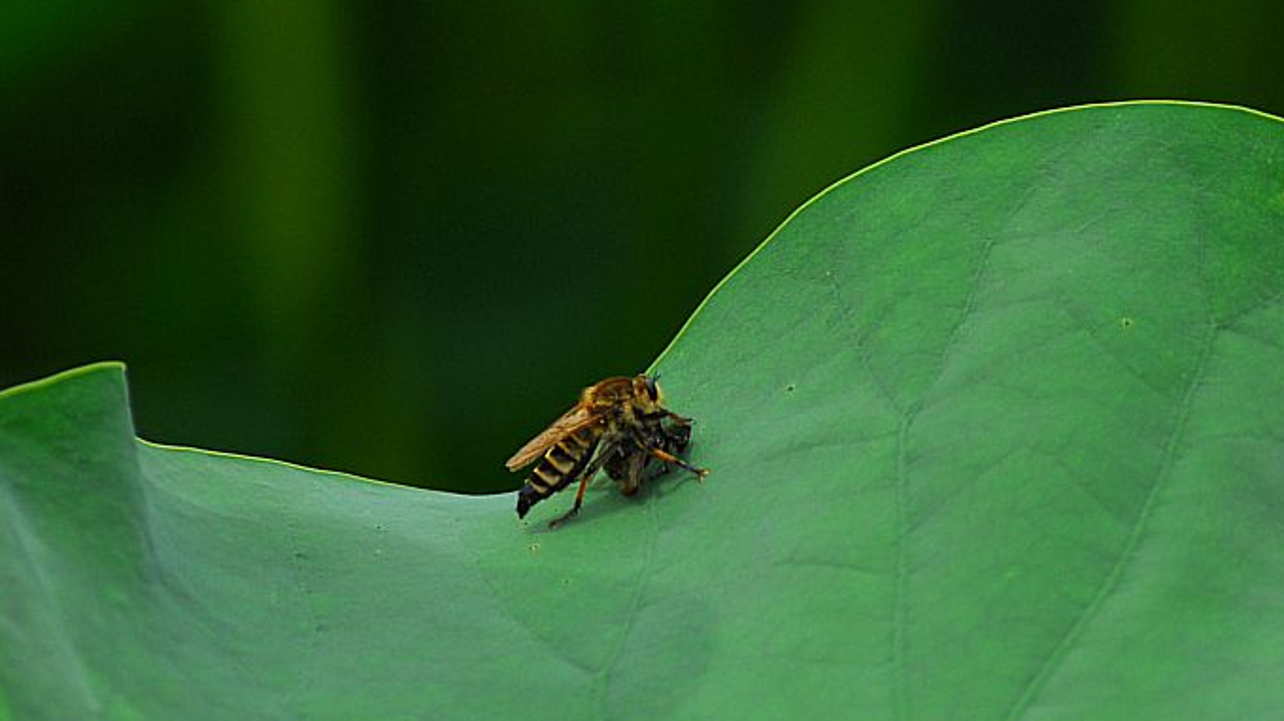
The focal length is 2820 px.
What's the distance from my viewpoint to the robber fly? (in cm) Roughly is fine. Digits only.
33
